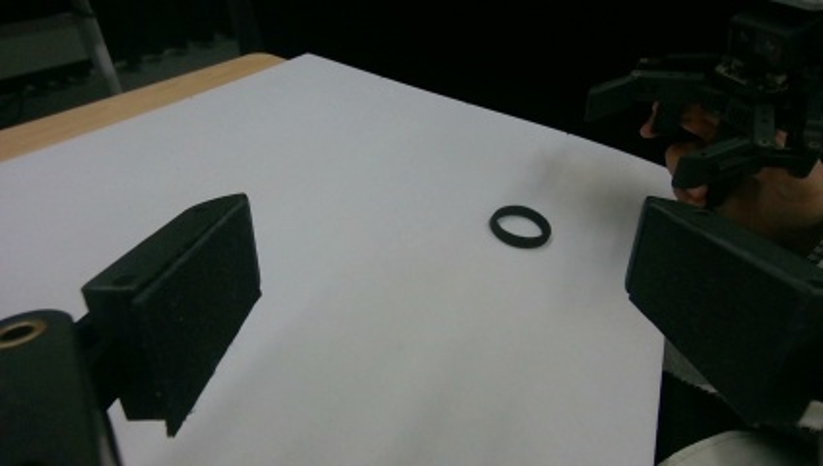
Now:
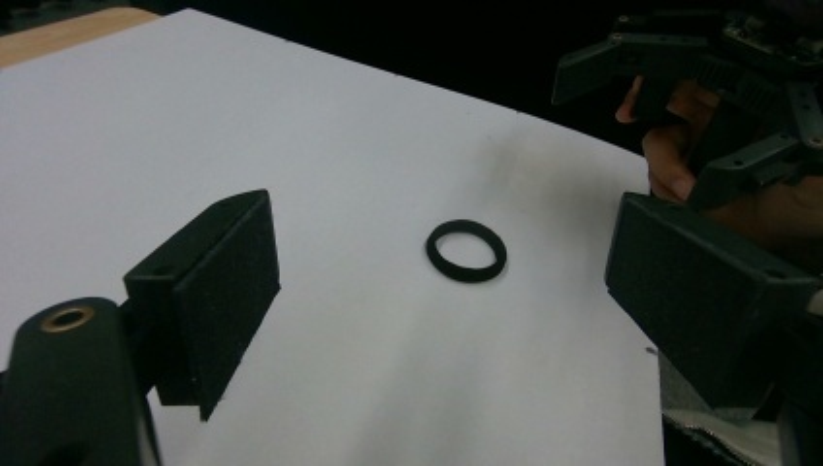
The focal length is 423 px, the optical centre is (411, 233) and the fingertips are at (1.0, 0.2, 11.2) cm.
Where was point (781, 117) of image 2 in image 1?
[749, 128]
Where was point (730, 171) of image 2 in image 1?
[697, 160]
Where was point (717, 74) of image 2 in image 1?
[712, 100]
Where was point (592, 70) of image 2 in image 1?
[615, 96]
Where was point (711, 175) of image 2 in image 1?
[687, 163]
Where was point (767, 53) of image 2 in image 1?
[743, 84]
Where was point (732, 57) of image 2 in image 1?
[721, 87]
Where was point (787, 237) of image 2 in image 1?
[785, 230]
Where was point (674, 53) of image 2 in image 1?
[680, 85]
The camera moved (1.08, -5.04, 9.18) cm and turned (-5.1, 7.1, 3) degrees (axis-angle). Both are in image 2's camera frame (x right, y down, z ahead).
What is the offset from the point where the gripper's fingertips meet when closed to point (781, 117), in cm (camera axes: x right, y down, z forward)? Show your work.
Match in image 1: (749, 128)
Lens distortion: small
Corrected for the turn = (749, 128) rotated by (5.1, -7.1, -3) degrees = (672, 82)
Parallax in x = 672 - 781 = -109 px
Pixels from centre = 672 - 411 = 261 px
Depth = (focal length * move right - pixels from centre * move ahead) / parallax = (423 * 1.08 - 261 * 9.18) / (-109) = (456.84 - 2395.98) / (-109) = -1939.14 / (-109) = 17.8 cm
Right of the camera = (x - centre x) * depth / focal length = (781 - 411) * 17.8 / 423 = 15.6 cm
Down from the camera = (y - centre y) * depth / focal length = (117 - 233) * 17.8 / 423 = -4.9 cm
Offset = (right, down, depth) - fingertips = (15.6, -4.9, 17.8) - (1.0, 0.2, 11.2) = (14.6, -5.1, 6.6) cm
Between the fingers? no
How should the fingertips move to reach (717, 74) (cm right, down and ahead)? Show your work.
Match in image 1: (712, 100)
Lens distortion: small
Corrected for the turn = (712, 100) rotated by (5.1, -7.1, -3) degrees = (639, 55)
Parallax in x = 639 - 717 = -78 px
Pixels from centre = 639 - 411 = 228 px
Depth = (focal length * move right - pixels from centre * move ahead) / parallax = (423 * 1.08 - 228 * 9.18) / (-78) = (456.84 - 2093.04) / (-78) = -1636.2 / (-78) = 21.0 cm
Right of the camera ≈ 15.4 cm
Down from the camera ≈ -7.9 cm
Offset = (right, down, depth) - fingertips = (15.4, -7.9, 21.0) - (1.0, 0.2, 11.2) = (14.4, -8.1, 9.8) cm
Between the fingers? no
